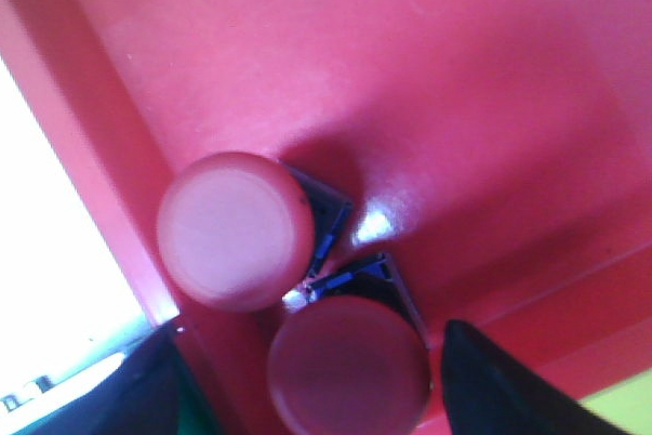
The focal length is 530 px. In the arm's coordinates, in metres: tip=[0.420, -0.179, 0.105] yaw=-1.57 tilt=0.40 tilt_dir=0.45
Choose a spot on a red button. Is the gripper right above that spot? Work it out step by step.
Red button: at (347, 365)
Where the gripper would land: (321, 362)
Offset right in the picture ≈ 0.006 m
Offset up in the picture ≈ -0.001 m
Picture right, in the arm's axes = (cos(yaw), sin(yaw)) = (cos(-1.57), sin(-1.57)) = (0.001, -1.000)
Picture up, in the arm's axes = (-sin(yaw), cos(yaw)) = (1.000, 0.001)
Move = offset right · picture right + offset up · picture up = 0.006 · (0.001, -1.000) + (-0.001) · (1.000, 0.001) = (-0.001, -0.006) m
Target = tip + move = (0.420, -0.179) + (-0.001, -0.006) = (0.419, -0.185) m
Distance to move = √((-0.001)² + (-0.006)²) = 0.006 m
Lined up (within 0.02 m)? 0.006 < 0.02, so yes
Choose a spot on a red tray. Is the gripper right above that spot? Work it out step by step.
Red tray: at (477, 108)
Where the gripper would land: (321, 362)
Offset right in the picture ≈ 0.044 m
Offset up in the picture ≈ 0.069 m
Picture right, in the arm's axes = (cos(yaw), sin(yaw)) = (cos(-1.57), sin(-1.57)) = (0.001, -1.000)
Picture up, in the arm's axes = (-sin(yaw), cos(yaw)) = (1.000, 0.001)
Move = offset right · picture right + offset up · picture up = 0.044 · (0.001, -1.000) + 0.069 · (1.000, 0.001) = (0.069, -0.044) m
Target = tip + move = (0.420, -0.179) + (0.069, -0.044) = (0.489, -0.223) m
Distance to move = √(0.069² + (-0.044)²) = 0.082 m
Lined up (within 0.02 m)? 0.082 ≥ 0.02, so no
